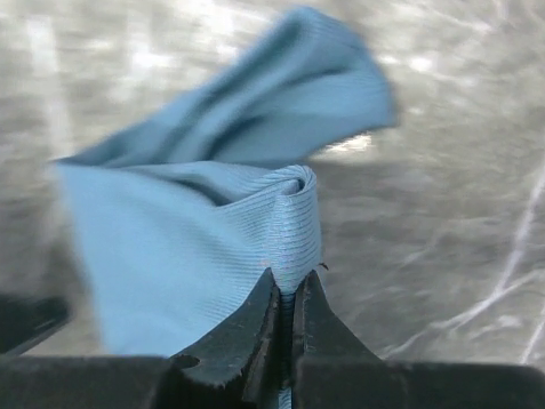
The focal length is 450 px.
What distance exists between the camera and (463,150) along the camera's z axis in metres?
0.185

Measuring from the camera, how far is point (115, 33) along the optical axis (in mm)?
238

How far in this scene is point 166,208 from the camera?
211mm

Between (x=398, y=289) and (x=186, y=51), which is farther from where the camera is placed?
(x=186, y=51)

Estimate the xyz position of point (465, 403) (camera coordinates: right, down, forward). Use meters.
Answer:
(0.014, 0.014, 0.030)

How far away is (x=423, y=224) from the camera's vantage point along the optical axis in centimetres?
19.4

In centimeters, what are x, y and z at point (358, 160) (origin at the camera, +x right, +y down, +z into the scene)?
(3.9, -2.0, 20.1)

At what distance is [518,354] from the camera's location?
0.611ft

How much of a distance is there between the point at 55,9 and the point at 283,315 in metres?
0.225

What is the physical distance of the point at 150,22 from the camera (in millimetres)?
230

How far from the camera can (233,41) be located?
21.5 cm

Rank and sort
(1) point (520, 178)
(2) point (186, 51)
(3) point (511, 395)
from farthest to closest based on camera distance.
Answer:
(2) point (186, 51)
(1) point (520, 178)
(3) point (511, 395)

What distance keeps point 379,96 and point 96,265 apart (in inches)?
6.61

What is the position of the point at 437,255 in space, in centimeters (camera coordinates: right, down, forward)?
(7.3, 2.3, 19.4)

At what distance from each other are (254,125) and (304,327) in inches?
5.40

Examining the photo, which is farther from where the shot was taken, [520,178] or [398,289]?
[398,289]

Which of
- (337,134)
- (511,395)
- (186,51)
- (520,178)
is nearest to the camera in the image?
(511,395)

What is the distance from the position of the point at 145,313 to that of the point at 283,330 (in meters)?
0.159

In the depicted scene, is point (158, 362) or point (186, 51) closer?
point (158, 362)

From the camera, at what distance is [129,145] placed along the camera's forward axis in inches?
9.33

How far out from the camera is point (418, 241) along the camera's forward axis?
0.643ft

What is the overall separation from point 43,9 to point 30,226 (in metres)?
0.122

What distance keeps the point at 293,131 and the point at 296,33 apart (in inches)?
1.65
